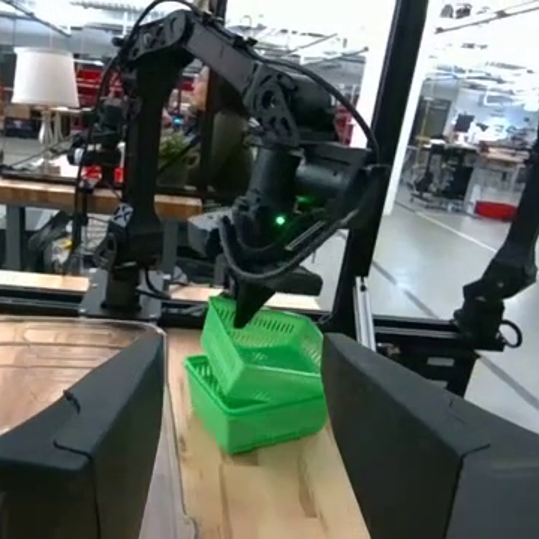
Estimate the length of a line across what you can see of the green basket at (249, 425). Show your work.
Physical span ~ 13.8 cm
Edge pixels: (191, 396), (307, 435)
Apparent span = sqrt((307 - 191)**2 + (435 - 396)**2) = 122 px
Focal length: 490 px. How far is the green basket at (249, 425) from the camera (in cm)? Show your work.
Distance from the camera = focal length * physical span / apparent span = 490 * 13.8 / 122 = 55.4 cm
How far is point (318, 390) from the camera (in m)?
0.52
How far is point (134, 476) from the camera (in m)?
0.08
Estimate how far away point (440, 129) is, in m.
5.51
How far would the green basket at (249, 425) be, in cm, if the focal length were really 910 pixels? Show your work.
Distance from the camera = focal length * physical span / apparent span = 910 * 13.8 / 122 = 102.9 cm
